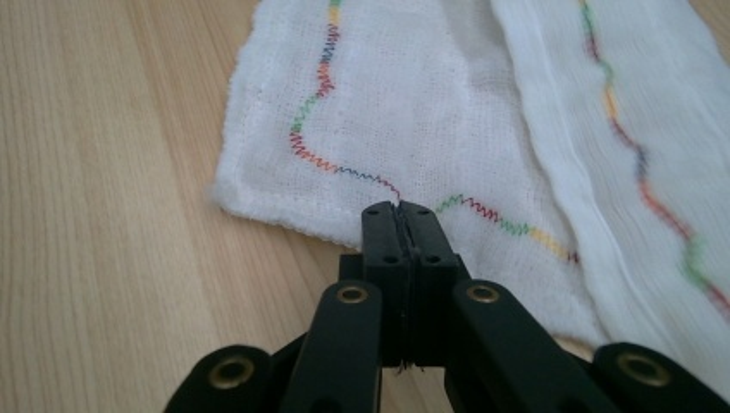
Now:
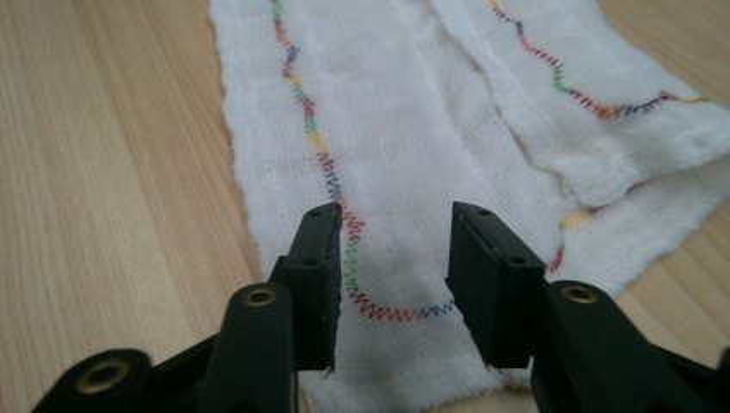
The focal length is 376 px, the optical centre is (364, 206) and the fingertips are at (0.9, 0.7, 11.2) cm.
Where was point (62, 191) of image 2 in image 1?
[96, 194]
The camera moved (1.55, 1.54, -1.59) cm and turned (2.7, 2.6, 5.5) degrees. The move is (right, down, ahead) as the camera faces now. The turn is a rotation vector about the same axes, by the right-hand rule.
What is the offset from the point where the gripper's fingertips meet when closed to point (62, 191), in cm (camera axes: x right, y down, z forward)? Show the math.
Match in image 1: (96, 194)
Lens distortion: small
Without the rotation = (96, 194) rotated by (-2.7, -2.6, -5.5) degrees = (70, 239)
Parallax in y = 239 − 191 = 48 px
Pixels from centre = 239 − 206 = 33 px
Depth = (focal length × move down − pixels from centre × move ahead) / parallax = (376 × 1.54 − 33 × (-1.59)) / 48 = (579.04 − (-52.47)) / 48 = 631.51 / 48 = 13.2 cm
Right of the camera = (x − centre x) × depth / focal length = (62 − 364) × 13.2 / 376 = -10.6 cm
Down from the camera = (y − centre y) × depth / focal length = (191 − 206) × 13.2 / 376 = -0.5 cm
From the fingertips = (right, down, depth) − fingertips = (-10.6, -0.5, 13.2) − (0.9, 0.7, 11.2) = (-11.5, -1.2, 2.0) cm
Would closing now pinch that exact spot? no
